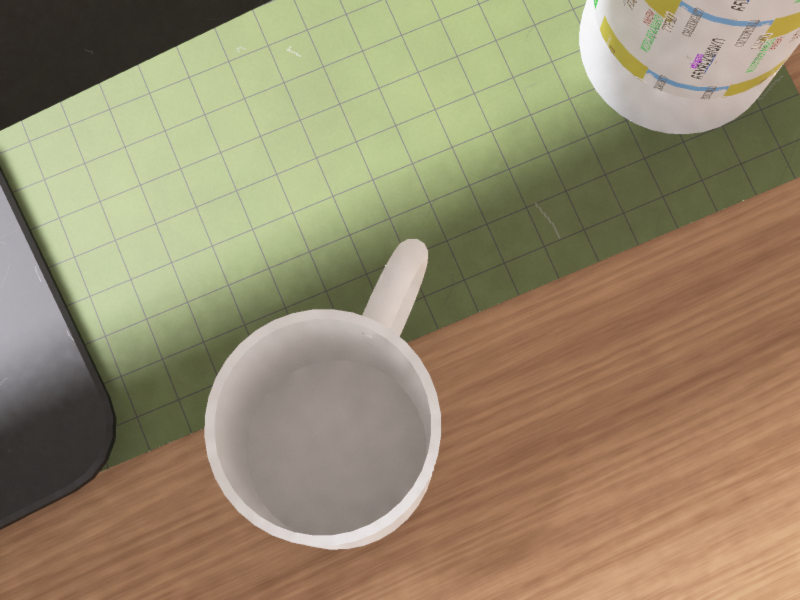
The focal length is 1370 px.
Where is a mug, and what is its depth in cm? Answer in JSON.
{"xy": [329, 418], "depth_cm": 49.9}
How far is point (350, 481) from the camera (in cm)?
49.4
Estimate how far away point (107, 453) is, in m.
0.494
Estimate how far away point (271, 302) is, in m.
0.511
